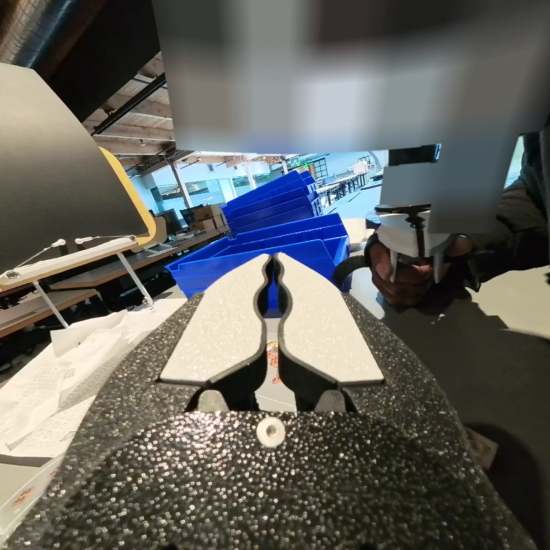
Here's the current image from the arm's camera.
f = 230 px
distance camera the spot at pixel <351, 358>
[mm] About 69 millimetres
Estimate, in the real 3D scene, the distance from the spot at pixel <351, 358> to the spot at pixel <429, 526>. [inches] About 1.4 inches
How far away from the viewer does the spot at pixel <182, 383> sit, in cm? About 6.2 centimetres
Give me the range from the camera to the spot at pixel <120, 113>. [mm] About 4136 millimetres
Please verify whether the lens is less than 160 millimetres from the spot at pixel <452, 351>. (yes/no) No
